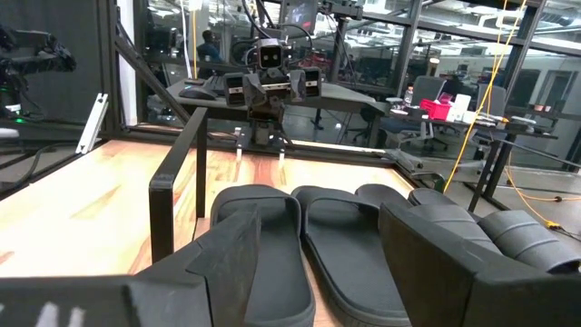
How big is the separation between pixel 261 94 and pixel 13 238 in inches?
16.03

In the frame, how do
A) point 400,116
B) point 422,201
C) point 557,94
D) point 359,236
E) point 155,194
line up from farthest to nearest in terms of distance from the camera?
point 557,94, point 400,116, point 422,201, point 359,236, point 155,194

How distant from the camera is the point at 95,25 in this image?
61.0 centimetres

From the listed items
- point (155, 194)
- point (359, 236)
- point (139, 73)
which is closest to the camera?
point (155, 194)

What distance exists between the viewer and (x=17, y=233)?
35.0 cm

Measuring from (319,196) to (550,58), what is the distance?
501.9 cm

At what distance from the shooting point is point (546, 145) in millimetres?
4211

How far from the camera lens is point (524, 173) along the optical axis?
4146mm

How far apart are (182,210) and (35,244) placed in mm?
173

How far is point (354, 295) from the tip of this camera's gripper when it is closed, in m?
0.162

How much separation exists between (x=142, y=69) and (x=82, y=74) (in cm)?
19.4

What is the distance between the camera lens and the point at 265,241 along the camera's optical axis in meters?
0.317

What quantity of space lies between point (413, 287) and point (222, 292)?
0.052 meters

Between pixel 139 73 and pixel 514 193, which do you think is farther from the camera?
pixel 514 193

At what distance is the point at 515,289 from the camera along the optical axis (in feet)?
0.159

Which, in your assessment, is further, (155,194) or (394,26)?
(394,26)

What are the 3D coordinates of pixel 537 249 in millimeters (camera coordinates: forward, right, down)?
(292, 243, 86)

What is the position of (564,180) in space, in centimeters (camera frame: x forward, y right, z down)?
(409.9, 378.3, 23.0)

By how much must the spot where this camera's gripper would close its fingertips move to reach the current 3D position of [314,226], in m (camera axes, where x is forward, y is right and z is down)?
(0.223, 0.010, 0.052)

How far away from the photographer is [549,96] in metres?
3.961

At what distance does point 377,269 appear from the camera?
0.284 meters

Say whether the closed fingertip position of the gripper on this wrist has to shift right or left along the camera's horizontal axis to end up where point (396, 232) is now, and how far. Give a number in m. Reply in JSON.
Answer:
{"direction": "right", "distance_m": 0.020}

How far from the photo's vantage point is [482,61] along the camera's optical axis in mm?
3519

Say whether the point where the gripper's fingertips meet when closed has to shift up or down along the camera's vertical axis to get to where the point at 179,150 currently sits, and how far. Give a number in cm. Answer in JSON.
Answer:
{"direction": "up", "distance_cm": 2.8}

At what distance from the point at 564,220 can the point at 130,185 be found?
151.98 inches

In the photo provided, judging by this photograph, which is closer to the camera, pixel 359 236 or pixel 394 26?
pixel 359 236

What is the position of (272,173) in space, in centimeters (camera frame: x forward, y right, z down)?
(65.5, -5.2, 2.0)
